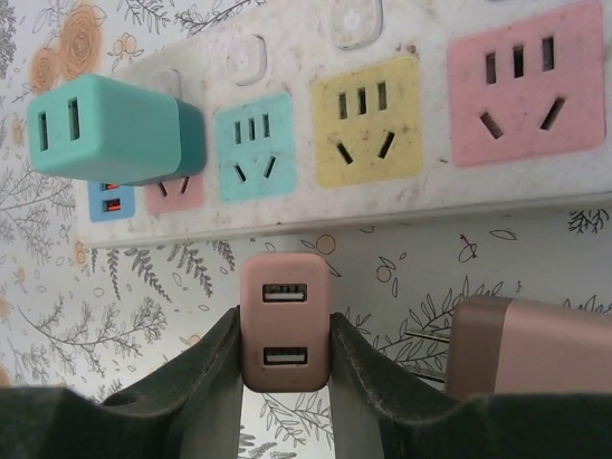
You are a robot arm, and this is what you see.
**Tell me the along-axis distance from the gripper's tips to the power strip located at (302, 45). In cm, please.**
6.2 cm

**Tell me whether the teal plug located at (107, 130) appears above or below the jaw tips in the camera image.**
above

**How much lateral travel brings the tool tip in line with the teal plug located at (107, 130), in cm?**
5.4 cm left

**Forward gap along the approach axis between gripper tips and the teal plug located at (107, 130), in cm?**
3.3 cm

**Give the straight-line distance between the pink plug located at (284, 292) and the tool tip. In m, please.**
0.027 m

